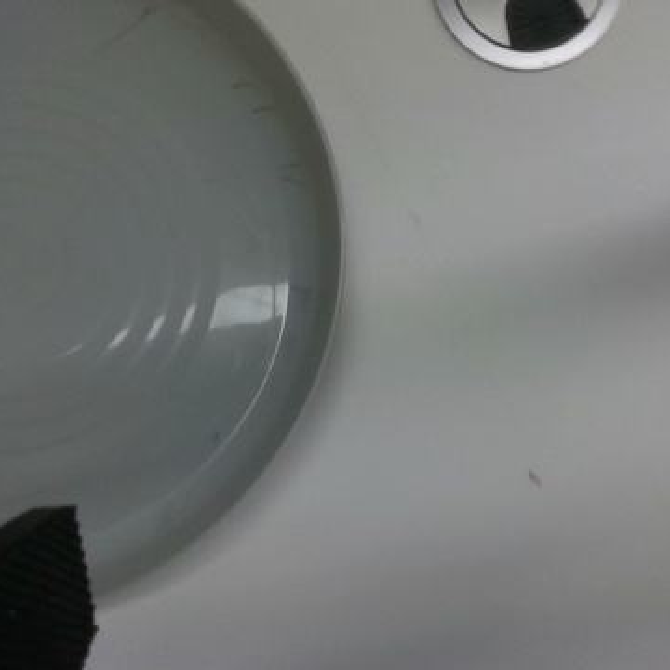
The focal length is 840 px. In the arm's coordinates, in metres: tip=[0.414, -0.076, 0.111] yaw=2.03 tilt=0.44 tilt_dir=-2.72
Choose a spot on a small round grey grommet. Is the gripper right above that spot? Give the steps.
Small round grey grommet: at (523, 34)
Where the gripper would land: (426, 481)
Error right in the image ≈ 0.027 m
Error up in the image ≈ 0.129 m
Image right, in the arm's axes = (cos(yaw), sin(yaw)) = (cos(2.03), sin(2.03)) = (-0.443, 0.896)
Image up, in the arm's axes = (-sin(yaw), cos(yaw)) = (-0.896, -0.443)
Move = error right · image right + error up · image up = 0.027 · (-0.443, 0.896) + 0.129 · (-0.896, -0.443) = (-0.128, -0.033) m
Target = tip + move = (0.414, -0.076) + (-0.128, -0.033) = (0.286, -0.109) m
Distance to move = √((-0.128)² + (-0.033)²) = 0.132 m
Lined up (within 0.02 m)? 0.132 ≥ 0.02, so no
